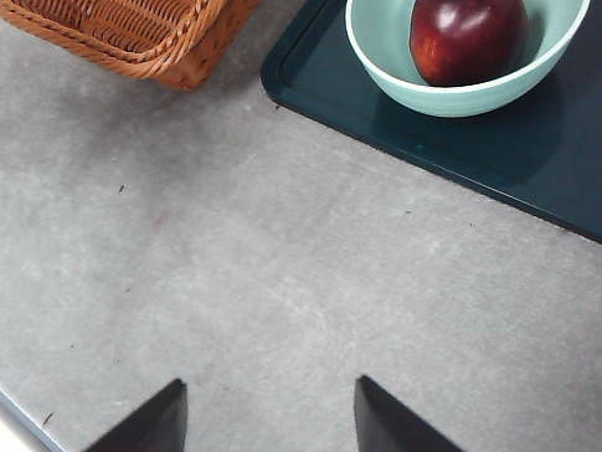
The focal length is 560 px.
range to the teal bowl at (461, 99) from gripper tips: 21.2 centimetres
